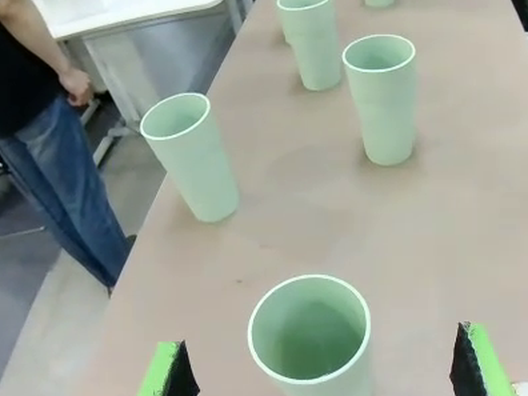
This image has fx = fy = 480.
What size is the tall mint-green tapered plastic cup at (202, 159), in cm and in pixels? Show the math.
Real size ≈ 17.6 cm
Edges: (165, 100), (235, 210)
Size in the image = √((235 - 165)² + (210 - 100)²) = 130 px
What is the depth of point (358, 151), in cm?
68.8
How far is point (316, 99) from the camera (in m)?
0.794
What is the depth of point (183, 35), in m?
2.688
